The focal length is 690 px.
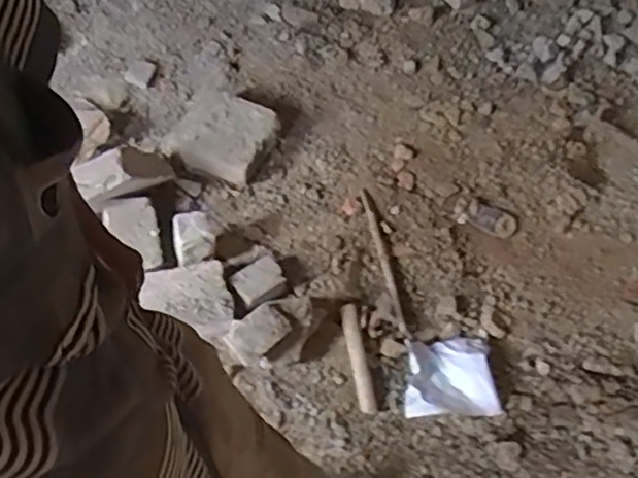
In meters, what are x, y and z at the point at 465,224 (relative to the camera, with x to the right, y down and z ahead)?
(0.327, -0.034, 1.556)

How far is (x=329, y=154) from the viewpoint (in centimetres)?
164.6

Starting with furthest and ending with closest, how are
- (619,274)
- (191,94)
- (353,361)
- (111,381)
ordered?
(191,94) → (619,274) → (353,361) → (111,381)

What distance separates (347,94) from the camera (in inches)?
68.84

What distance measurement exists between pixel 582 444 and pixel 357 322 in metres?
0.482

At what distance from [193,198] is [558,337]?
2.740 feet

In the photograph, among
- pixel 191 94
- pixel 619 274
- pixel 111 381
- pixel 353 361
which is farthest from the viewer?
pixel 191 94

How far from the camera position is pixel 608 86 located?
1.799 metres

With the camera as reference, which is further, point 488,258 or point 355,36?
point 355,36

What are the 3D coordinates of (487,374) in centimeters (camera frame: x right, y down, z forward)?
(32.6, 26.3, 135.0)

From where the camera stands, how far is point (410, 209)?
1.574 metres

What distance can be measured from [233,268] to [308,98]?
1.704 feet

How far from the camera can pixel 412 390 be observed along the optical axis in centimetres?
135.1

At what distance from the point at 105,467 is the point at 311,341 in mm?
1038

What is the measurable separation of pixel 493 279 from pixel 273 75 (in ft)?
2.405

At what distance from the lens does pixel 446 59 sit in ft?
5.959

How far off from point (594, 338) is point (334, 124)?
75.2cm

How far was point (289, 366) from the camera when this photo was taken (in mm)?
1356

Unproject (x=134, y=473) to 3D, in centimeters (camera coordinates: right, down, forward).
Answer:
(-10.2, 13.0, 37.5)

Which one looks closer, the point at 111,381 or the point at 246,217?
the point at 111,381

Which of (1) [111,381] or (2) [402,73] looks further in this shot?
(2) [402,73]

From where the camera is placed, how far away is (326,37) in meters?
1.806

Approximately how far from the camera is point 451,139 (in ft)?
5.551
